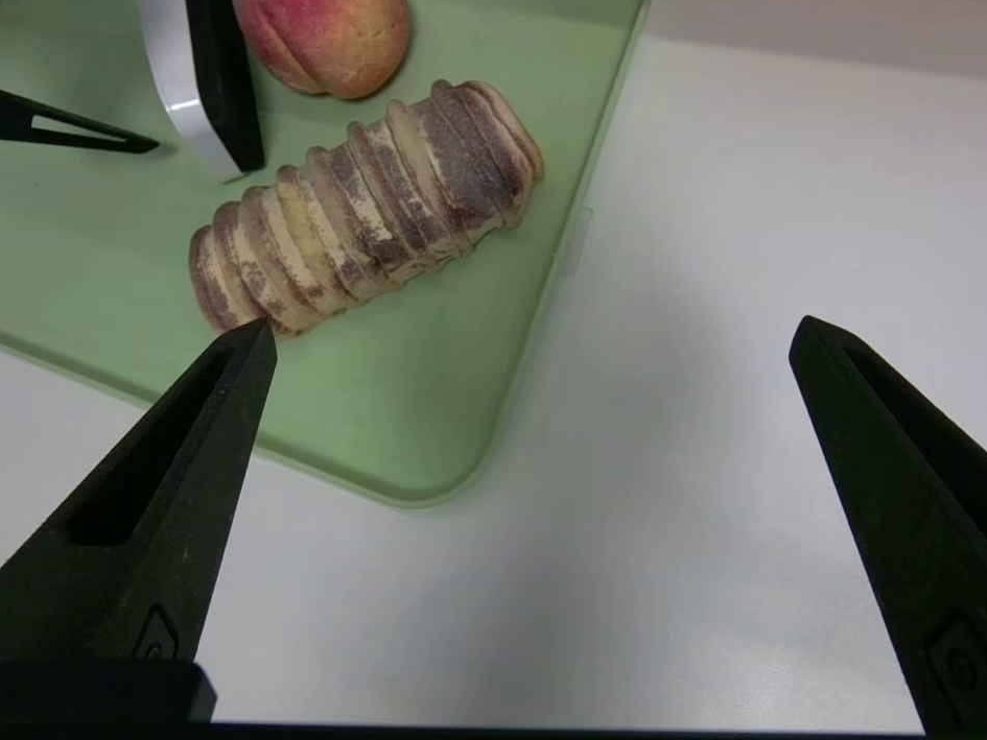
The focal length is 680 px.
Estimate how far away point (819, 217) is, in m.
0.26
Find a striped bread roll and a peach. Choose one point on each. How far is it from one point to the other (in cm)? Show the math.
Striped bread roll: at (390, 204), depth ≈ 25.8 cm
Peach: at (325, 33), depth ≈ 27.0 cm
Offset in the image plane ≈ 7.6 cm
Depth offset = 27.0 − 25.8 = 1.2 cm
Total distance = √(offset in the image plane² + depth offset²) = √(7.6² + 1.2²) = 7.7 cm
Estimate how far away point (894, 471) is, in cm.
8.4
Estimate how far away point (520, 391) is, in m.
0.27
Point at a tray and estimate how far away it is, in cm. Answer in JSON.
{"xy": [23, 240], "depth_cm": 35.3}
